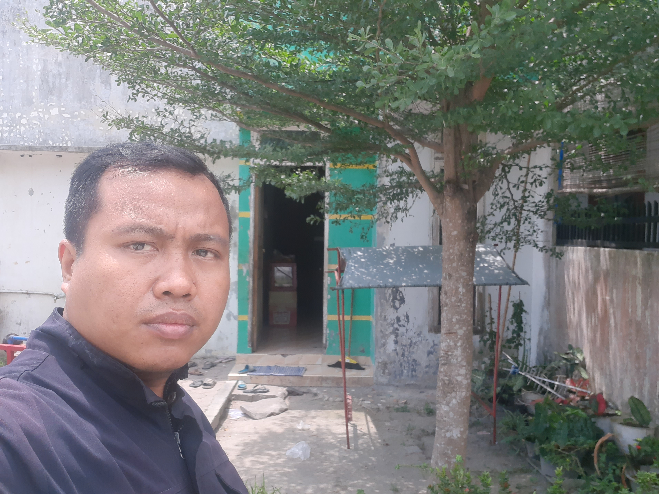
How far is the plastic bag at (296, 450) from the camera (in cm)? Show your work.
Edges: (285, 452), (310, 452)
Real span ≈ 17.7 cm
Apparent span = 310 − 285 = 25 px
Focal length ≈ 480 px
Depth = focal length × real span / apparent span = 480 × 17.7 / 25 = 339.8 cm
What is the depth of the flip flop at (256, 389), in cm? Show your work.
Edges: (242, 390), (269, 390)
Real span ≈ 25.8 cm
Apparent span = 269 − 242 = 27 px
Depth = focal length × real span / apparent span = 480 × 25.8 / 27 = 458.7 cm
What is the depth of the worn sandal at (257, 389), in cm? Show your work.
Edges: (242, 391), (269, 390)
Real span ≈ 25.7 cm
Apparent span = √((269 − 242)² + (391 − 390)²) = 27 px
Depth = focal length × real span / apparent span = 480 × 25.7 / 27 = 456.9 cm
